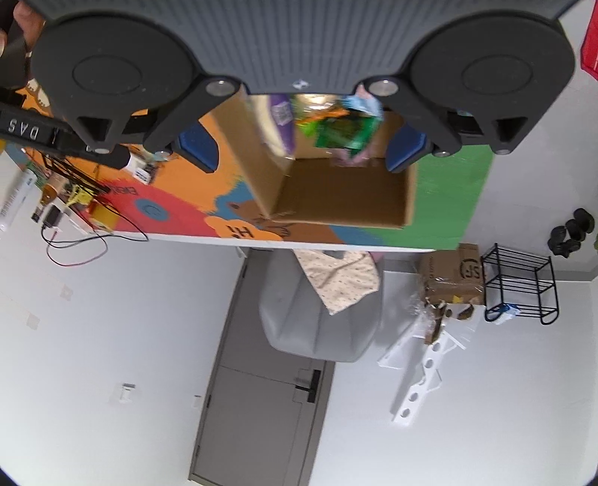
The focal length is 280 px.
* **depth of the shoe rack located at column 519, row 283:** 1637 millimeters
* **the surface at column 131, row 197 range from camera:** 545 millimeters
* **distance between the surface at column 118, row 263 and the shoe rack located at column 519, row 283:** 2580 millimeters
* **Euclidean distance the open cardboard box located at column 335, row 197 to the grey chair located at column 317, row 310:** 860 millimeters
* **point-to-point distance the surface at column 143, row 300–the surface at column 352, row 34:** 1481 millimeters
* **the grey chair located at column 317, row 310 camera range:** 1095 millimeters
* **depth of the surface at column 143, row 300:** 1226 millimeters
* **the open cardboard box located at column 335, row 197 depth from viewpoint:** 307 millimeters
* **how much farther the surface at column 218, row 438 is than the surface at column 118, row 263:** 499 millimeters
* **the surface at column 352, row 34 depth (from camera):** 43 millimeters
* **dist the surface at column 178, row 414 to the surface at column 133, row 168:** 1718 millimeters
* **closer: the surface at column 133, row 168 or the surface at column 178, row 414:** the surface at column 133, row 168
